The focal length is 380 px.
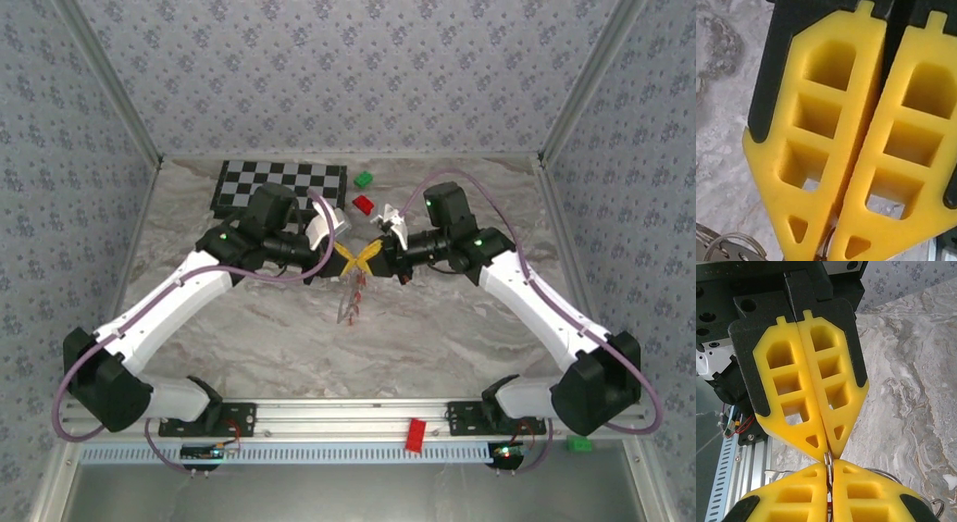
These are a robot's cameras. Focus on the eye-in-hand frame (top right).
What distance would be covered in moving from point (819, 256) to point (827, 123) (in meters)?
0.03

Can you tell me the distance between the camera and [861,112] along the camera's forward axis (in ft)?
0.28

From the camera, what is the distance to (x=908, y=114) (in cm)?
8.4

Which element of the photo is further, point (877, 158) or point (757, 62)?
point (757, 62)

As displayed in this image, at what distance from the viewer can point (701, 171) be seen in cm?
38.4

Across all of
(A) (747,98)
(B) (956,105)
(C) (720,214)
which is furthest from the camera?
(A) (747,98)

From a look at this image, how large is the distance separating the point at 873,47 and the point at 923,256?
38.3 cm

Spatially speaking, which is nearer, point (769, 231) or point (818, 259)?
point (818, 259)

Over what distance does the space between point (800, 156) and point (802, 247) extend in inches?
0.89

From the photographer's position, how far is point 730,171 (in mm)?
396

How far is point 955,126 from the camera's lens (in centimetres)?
8.3

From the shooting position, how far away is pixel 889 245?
0.280ft

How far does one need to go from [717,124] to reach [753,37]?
0.528ft

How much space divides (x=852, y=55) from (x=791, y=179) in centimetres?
3.5

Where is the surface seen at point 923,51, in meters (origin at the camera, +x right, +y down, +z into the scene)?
(0.020, -0.017, 0.084)

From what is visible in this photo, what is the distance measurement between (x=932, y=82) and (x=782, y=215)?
4.6cm

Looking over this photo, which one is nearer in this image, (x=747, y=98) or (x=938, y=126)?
(x=938, y=126)

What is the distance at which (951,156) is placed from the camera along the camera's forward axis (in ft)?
0.27

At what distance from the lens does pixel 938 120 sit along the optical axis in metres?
0.08

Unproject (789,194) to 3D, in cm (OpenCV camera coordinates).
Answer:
(-0.9, 1.5, 8.9)

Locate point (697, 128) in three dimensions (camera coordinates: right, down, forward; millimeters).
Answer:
(-142, -3, 413)

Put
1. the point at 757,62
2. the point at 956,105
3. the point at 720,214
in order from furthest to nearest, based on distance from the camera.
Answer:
the point at 757,62 → the point at 720,214 → the point at 956,105

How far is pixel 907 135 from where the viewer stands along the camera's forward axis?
8.8cm
